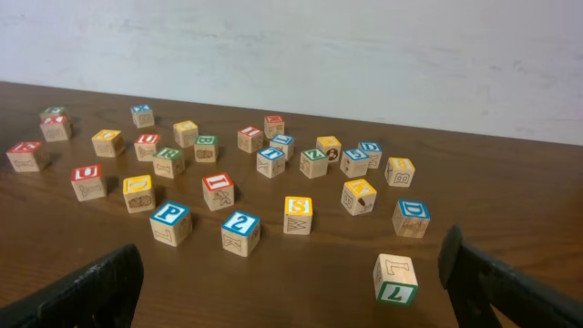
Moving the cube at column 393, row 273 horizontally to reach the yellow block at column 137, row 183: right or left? Left
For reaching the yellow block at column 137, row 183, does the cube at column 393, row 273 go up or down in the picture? Up
